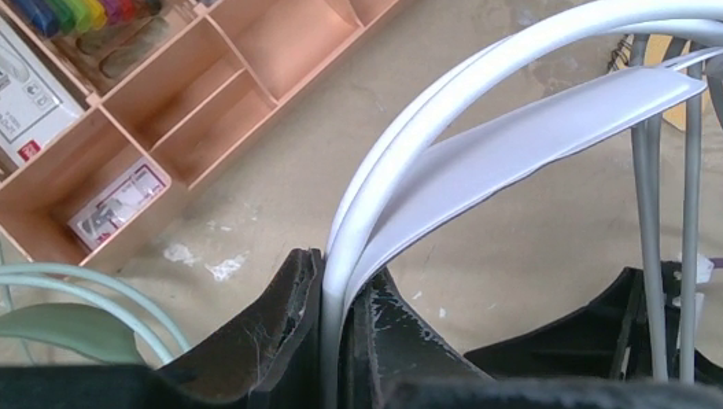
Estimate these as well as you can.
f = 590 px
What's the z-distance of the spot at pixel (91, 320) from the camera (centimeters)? 32.4
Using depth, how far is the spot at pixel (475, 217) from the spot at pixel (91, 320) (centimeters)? 26.3
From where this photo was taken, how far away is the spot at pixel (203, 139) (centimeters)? 40.6
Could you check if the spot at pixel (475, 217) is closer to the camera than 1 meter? Yes
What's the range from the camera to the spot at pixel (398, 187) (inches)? 4.3
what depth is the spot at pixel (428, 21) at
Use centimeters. 44.7
